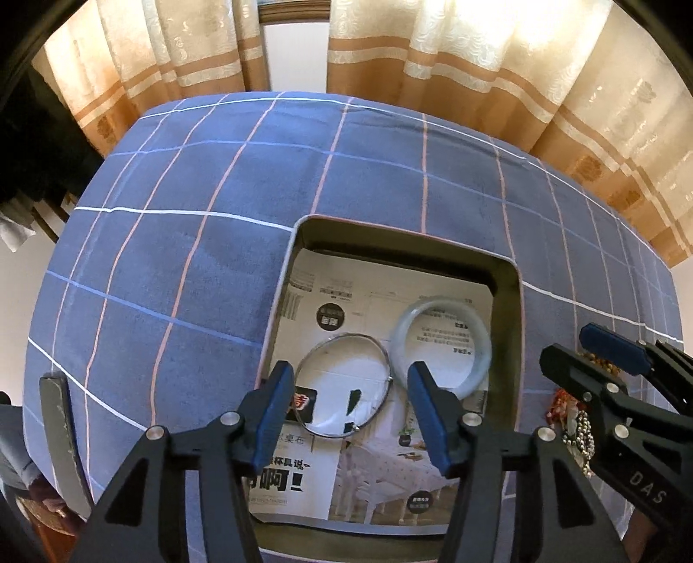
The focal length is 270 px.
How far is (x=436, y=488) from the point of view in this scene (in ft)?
0.474

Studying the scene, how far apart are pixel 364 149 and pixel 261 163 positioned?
0.099 meters

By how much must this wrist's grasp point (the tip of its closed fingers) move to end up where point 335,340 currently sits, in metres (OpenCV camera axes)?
(-0.008, -0.007, 0.043)

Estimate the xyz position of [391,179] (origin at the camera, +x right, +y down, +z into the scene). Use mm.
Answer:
(38, -106, 220)

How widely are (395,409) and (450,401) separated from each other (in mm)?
85

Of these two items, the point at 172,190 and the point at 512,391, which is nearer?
the point at 512,391

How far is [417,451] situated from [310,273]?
5.66 inches

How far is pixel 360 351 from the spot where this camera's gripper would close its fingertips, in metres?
0.043

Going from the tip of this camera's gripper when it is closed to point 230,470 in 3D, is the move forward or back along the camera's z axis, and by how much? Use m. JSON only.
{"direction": "back", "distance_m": 0.075}

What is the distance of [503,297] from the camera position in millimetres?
171

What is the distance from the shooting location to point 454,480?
0.480 ft

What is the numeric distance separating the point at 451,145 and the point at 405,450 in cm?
29.1

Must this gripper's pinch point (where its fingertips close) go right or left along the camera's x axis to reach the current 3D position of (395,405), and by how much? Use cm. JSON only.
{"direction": "right", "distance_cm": 3.1}

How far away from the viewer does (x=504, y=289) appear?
16.8 centimetres

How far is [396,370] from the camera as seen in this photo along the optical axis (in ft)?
0.536

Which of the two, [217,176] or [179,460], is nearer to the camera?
[179,460]

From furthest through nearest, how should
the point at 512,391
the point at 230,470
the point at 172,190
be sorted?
the point at 172,190 → the point at 512,391 → the point at 230,470

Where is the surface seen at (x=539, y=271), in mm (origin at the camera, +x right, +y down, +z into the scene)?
(181, -25, 206)

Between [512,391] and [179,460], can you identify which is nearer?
[179,460]

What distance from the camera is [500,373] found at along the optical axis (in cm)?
15.7

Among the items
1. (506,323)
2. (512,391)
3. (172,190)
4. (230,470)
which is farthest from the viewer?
(172,190)

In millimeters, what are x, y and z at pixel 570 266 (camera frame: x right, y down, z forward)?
(240, -34, 214)

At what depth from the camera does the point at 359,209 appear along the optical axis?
8.19 inches

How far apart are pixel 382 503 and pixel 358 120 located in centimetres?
34.6

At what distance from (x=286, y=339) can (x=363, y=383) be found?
0.057m

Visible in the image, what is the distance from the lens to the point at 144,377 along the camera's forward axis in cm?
15.1

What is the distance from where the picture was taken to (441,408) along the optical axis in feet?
0.272
